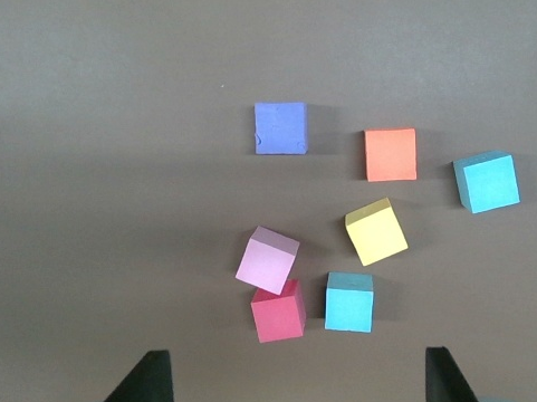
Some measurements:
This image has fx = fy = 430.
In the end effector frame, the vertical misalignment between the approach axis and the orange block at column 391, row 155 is 7 centimetres up.
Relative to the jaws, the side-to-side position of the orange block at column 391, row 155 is 9 centimetres to the right.
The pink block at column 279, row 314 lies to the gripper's left.
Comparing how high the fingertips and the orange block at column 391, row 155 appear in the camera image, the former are lower.
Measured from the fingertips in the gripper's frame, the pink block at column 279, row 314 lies 5 centimetres to the left, 14 centimetres down and 40 centimetres forward.
